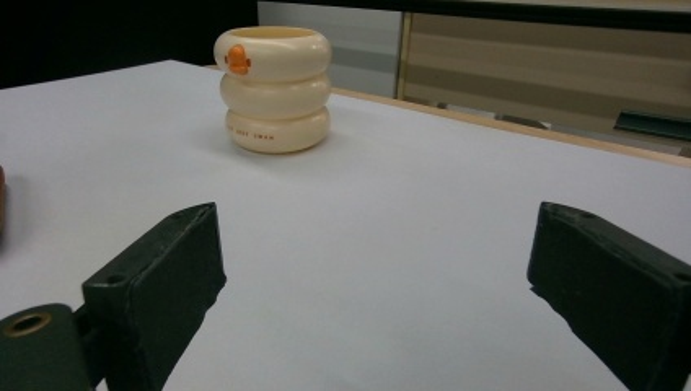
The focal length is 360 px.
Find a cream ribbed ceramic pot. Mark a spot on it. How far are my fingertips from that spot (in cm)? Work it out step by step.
Where the fingertips would meet: pixel (372, 215), depth ≈ 11.2 cm
Cream ribbed ceramic pot: pixel (272, 57), depth ≈ 27.9 cm
Ahead = object depth - fingertip depth = 27.9 - 11.2 = 16.7 cm
Right of the fingertips ≈ -6.5 cm
Down from the fingertips ≈ -11.5 cm
Total distance = sqrt(ahead^2 + right^2 + down^2) = sqrt(16.7^2 + (-6.5)^2 + (-11.5)^2) = 21.3 cm
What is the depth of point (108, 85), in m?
0.509
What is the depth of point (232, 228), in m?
0.232
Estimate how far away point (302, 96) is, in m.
0.303
